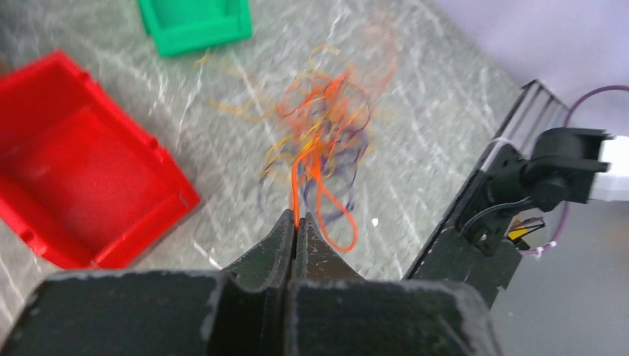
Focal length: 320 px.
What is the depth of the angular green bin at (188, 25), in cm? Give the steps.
Physical size ≈ 12.4 cm
Opposite edges: (145, 28), (251, 28)
Size in pixels = 251 - 145 = 106 px
Depth = focal length * physical size / size in pixels = 320 * 12.4 / 106 = 37.4 cm
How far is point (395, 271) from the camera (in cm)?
40.6
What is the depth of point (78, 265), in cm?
25.8
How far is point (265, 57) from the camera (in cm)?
44.6
